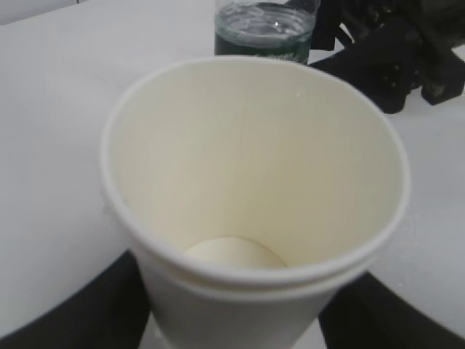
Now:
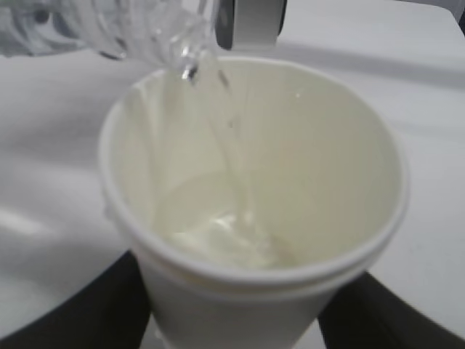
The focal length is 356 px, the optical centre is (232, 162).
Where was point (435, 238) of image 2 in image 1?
out of view
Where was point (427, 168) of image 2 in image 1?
out of view
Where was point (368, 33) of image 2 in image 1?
out of view
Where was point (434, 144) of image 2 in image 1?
out of view
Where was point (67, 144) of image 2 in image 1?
hidden
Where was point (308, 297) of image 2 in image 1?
on the gripper
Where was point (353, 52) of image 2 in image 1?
out of view
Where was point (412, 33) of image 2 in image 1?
out of view
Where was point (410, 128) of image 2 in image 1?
out of view
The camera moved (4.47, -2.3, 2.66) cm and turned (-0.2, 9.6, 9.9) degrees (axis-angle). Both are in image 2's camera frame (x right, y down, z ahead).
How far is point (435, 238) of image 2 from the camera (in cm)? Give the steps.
Same point in image 1: out of view, so can't triangulate
Depth by eye ≈ 20.1 cm
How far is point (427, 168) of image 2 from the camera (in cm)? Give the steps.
Same point in image 1: out of view, so can't triangulate
Depth by eye ≈ 25.0 cm
